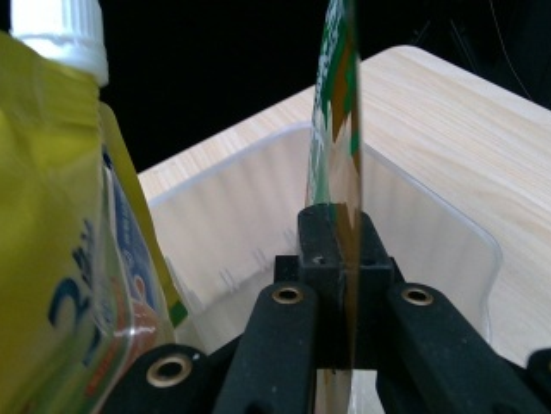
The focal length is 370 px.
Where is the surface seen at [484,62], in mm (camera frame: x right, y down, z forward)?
(673, -462, 1166)

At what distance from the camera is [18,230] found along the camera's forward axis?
0.068 meters

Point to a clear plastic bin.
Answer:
(436, 233)

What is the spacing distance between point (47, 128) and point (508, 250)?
25.6cm

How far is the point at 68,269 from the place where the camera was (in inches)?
3.15

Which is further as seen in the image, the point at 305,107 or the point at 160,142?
the point at 160,142

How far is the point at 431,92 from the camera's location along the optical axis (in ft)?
1.156

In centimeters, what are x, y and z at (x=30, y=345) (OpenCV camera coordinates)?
(-4.5, 2.6, 7.0)

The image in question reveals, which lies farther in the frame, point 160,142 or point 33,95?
point 160,142

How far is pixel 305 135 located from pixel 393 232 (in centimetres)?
7.3

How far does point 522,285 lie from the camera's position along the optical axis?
0.219 m

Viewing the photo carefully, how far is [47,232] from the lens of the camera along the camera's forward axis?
74mm

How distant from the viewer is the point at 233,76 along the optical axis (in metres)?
0.820

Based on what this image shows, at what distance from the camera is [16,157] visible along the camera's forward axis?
0.071 m

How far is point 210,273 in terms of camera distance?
0.787 feet

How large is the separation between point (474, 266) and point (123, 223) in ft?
0.467

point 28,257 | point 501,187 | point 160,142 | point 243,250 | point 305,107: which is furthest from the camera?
point 160,142

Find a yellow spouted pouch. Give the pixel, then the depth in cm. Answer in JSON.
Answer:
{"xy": [23, 225], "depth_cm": 6.9}

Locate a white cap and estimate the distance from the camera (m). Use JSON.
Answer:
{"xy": [62, 30], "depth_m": 0.090}

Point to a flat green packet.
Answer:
[338, 111]

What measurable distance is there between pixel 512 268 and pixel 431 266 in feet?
0.262
